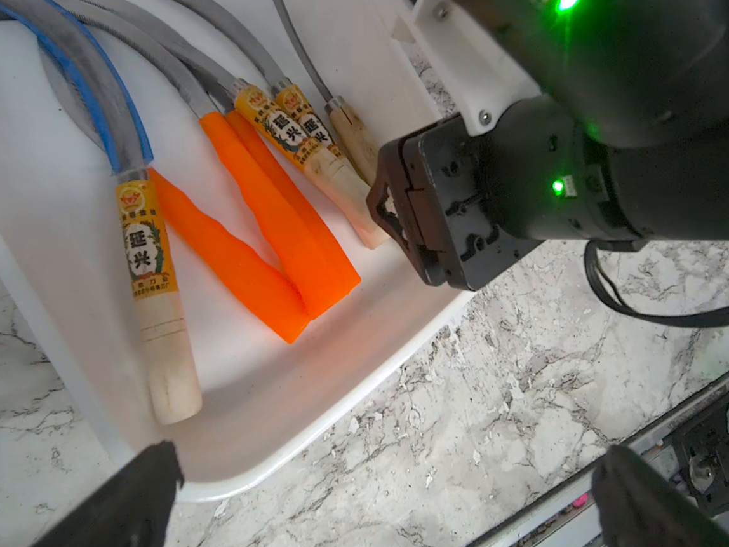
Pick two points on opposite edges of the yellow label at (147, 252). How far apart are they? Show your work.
Physical size ≈ 6.2 cm
Edges: (133, 181), (156, 293)
Apparent size = √((156 − 133)² + (293 − 181)²) = 114 px
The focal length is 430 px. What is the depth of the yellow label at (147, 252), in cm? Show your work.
Depth = focal length × physical size / apparent size = 430 × 6.2 / 114 = 23.4 cm
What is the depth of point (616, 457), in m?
0.080
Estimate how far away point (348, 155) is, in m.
0.327
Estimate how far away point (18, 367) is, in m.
0.229
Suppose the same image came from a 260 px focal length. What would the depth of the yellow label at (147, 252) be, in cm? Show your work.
Depth = focal length × physical size / apparent size = 260 × 6.2 / 114 = 14.1 cm
